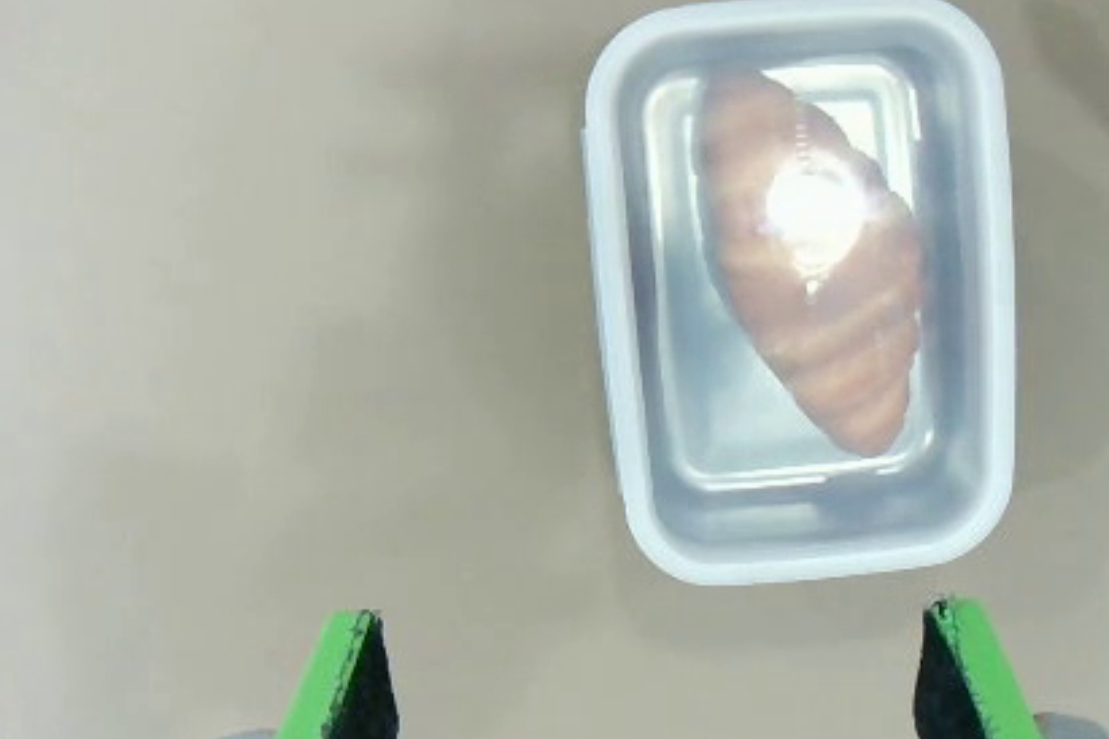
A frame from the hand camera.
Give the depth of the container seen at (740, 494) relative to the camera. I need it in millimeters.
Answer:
That's 387 millimeters.
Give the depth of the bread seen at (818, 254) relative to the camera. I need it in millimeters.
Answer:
That's 316 millimeters.
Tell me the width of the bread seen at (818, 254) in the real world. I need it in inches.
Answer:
Around 2.7 inches across.
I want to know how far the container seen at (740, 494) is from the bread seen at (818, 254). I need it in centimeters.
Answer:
Looks like 11.4 centimeters.
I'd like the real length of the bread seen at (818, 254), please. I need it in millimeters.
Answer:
Approximately 125 millimeters.
